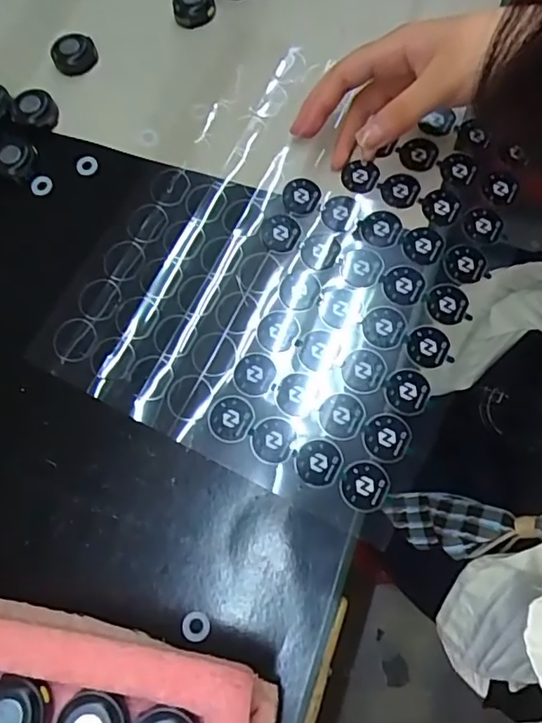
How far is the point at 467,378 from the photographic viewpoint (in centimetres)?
44.8

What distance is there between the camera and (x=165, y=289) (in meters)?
0.334

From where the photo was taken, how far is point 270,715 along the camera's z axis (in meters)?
0.250

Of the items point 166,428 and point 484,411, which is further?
point 484,411

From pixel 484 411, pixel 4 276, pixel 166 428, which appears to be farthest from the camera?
pixel 484 411

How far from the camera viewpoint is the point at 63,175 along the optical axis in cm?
37.2

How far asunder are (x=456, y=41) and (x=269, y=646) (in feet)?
1.035

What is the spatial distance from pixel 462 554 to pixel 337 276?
20.3cm

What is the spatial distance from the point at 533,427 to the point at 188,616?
0.245 metres

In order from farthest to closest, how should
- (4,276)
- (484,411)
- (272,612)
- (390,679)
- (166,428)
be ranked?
(390,679)
(484,411)
(4,276)
(166,428)
(272,612)

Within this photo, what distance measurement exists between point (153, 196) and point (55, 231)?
7.0 centimetres

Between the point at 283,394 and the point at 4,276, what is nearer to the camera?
the point at 283,394

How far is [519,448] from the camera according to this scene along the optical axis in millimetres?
366

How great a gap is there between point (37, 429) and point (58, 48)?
275 mm

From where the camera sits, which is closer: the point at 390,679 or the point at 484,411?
the point at 484,411

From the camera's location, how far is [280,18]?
1.390 feet

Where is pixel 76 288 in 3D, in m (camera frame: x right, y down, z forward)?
(-0.121, -0.046, 0.342)

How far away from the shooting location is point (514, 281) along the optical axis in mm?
435

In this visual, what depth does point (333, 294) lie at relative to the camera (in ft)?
1.071

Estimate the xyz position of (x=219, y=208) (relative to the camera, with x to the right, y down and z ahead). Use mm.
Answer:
(-33, -98, 351)

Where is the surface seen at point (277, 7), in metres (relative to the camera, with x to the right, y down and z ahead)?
(0.005, -0.278, 0.431)

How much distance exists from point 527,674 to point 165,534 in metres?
0.257

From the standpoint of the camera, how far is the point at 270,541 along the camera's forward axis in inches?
11.47
